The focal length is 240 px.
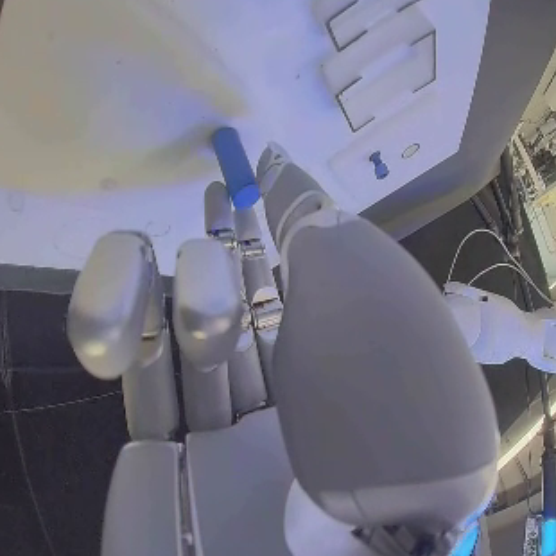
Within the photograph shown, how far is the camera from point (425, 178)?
0.312 metres

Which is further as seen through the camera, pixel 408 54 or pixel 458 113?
pixel 458 113

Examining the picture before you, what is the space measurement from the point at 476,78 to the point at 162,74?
0.817 ft

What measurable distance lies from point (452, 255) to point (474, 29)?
629mm

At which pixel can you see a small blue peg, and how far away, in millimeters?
(234, 164), 126 millimeters

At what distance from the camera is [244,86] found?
0.386ft

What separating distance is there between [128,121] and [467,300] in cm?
42.3

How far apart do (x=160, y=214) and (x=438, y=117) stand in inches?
10.57

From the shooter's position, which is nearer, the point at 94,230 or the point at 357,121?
the point at 357,121

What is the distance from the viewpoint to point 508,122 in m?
0.226

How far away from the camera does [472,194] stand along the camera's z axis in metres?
0.528

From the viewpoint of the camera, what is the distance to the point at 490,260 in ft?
1.791

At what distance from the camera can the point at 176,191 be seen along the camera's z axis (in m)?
0.172

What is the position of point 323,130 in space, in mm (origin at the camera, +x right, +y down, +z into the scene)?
(33, -89, 165)

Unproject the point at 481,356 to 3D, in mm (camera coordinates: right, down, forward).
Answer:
(308, 103, 282)

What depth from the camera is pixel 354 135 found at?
0.177 metres

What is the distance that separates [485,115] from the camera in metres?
0.197

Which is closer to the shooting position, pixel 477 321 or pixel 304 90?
pixel 304 90
